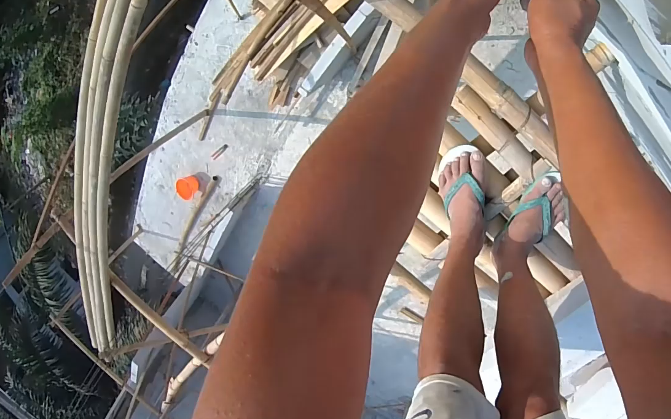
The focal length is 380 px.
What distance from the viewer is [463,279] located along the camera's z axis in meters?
0.674

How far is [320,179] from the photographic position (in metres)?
0.215

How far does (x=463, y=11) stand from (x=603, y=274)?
0.780ft

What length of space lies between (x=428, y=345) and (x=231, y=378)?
0.473 m

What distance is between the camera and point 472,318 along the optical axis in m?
0.603

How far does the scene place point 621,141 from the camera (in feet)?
0.748

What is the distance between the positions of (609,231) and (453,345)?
0.371 meters

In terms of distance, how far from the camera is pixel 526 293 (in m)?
0.648

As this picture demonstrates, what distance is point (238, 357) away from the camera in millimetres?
168

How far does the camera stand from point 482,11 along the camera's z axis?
11.22 inches

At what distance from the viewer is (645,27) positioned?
28.0 centimetres

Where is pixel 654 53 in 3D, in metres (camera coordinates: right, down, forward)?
(0.364, -0.196, 0.302)

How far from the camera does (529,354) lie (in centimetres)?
51.5

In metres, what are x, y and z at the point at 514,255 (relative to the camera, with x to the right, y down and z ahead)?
(0.380, 0.100, 0.745)

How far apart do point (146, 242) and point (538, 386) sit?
14.287ft

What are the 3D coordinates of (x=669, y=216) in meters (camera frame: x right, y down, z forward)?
(0.234, 0.005, 0.191)
